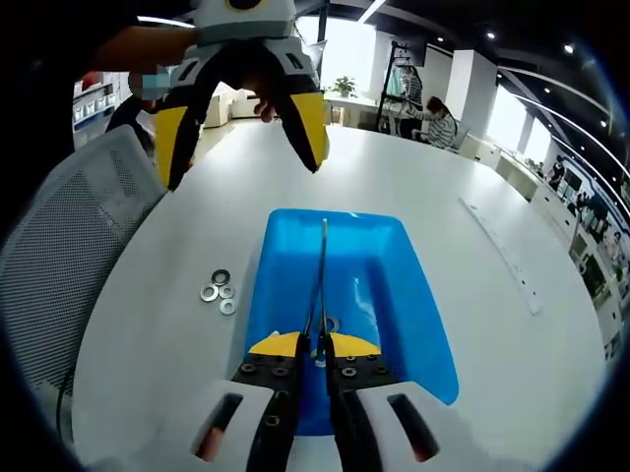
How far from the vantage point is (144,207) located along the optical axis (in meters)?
0.247

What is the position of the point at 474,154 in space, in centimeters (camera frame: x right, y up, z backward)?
(288.9, 156.4, -275.1)

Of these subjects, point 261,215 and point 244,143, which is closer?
point 261,215

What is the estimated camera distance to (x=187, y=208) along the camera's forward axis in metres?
0.257

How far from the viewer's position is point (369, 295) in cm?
18.4

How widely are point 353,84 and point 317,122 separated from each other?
10.907ft

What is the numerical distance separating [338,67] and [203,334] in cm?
401.2

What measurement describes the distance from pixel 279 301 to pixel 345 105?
2.305 meters

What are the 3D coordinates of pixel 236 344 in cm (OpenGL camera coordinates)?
(-6.3, -8.2, -14.0)

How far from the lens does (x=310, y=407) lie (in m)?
0.109

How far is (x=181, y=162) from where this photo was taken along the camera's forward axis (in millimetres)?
94

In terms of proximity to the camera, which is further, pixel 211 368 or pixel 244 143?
pixel 244 143

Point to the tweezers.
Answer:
[319,281]

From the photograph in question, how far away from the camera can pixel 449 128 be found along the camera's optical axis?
1.637 metres

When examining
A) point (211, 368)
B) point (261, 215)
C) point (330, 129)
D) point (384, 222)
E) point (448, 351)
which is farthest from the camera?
point (330, 129)

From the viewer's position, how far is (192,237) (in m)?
0.217

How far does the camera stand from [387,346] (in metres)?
0.147

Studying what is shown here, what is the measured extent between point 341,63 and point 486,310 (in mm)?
4007
